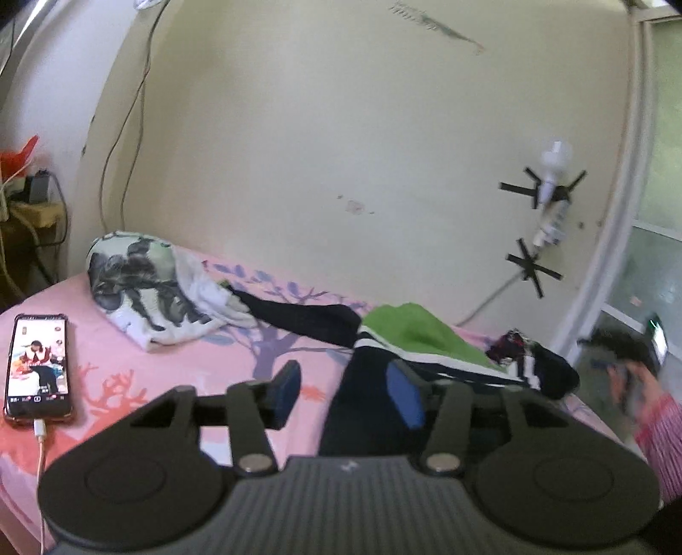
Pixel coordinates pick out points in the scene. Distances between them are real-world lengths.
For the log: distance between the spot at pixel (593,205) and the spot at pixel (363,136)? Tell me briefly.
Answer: About 29.0 inches apart.
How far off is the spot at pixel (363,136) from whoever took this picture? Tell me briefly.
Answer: About 24.4 inches from the camera.
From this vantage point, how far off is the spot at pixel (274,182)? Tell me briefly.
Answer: Around 24.8 inches.
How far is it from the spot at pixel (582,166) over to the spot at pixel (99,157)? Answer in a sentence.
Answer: My estimate is 48.8 inches.
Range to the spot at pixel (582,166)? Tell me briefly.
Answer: Maybe 27.1 inches.
